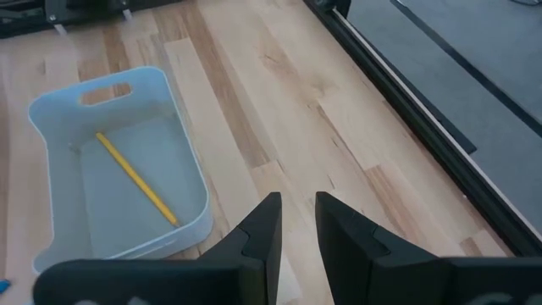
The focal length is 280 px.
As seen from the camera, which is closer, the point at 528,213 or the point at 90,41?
the point at 90,41

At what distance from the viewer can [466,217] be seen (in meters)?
0.32

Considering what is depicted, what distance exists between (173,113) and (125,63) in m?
0.14

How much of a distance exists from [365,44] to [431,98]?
1.39 meters

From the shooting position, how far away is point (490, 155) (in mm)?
1395

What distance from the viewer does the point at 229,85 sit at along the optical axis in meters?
0.41

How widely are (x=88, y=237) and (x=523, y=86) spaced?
2.25 m

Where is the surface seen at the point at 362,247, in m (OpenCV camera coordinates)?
(0.022, 0.023, 0.066)

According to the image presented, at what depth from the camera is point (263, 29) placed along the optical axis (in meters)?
0.47

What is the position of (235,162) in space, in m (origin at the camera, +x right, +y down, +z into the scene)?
(-0.045, 0.010, 0.342)

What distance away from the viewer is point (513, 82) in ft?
5.46

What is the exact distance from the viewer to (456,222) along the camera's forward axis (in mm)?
313

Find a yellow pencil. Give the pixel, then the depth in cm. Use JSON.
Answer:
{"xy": [136, 179], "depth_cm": 31.8}

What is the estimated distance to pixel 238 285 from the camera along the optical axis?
0.04 metres

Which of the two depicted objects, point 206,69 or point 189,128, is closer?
point 189,128

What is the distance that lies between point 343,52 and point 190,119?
0.27 m

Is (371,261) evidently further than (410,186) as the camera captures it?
No

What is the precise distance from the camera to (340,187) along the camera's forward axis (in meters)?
0.33
